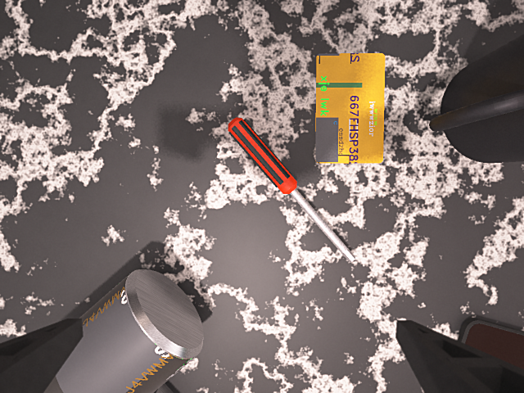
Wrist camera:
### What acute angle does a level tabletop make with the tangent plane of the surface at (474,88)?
90°

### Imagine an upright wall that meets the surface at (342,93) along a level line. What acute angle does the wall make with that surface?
90°

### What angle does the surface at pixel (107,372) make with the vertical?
89°

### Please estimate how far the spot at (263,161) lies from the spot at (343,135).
7 centimeters

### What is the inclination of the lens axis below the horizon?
87°

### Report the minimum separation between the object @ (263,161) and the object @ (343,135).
2 centimeters

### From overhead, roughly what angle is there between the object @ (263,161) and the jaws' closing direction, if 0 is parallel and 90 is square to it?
49°

